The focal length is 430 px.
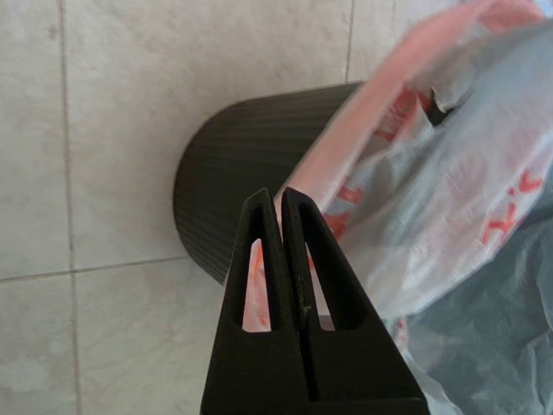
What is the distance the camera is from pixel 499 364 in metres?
0.317

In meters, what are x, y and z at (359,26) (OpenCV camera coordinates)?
(0.093, -0.206, 0.500)

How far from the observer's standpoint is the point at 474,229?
0.168 m

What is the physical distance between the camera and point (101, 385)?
391mm

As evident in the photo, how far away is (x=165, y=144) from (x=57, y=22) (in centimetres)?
12.8

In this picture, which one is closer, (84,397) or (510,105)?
(510,105)

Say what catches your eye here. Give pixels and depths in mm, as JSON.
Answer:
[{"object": "bin", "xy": [228, 177], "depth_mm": 324}]

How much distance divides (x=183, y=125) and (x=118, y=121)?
0.060m

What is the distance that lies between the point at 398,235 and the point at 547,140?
75 millimetres

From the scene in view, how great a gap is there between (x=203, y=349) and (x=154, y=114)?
251 mm

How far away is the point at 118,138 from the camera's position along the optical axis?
1.197 feet

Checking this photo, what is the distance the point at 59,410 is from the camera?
37.1 cm

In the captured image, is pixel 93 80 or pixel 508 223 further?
pixel 93 80

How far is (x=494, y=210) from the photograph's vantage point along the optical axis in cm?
16.9

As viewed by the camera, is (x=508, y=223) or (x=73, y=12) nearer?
(x=508, y=223)

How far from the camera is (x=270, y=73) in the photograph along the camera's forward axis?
17.34 inches

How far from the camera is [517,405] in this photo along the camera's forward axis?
299 mm

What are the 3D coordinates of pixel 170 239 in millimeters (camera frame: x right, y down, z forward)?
(-104, 31, 407)
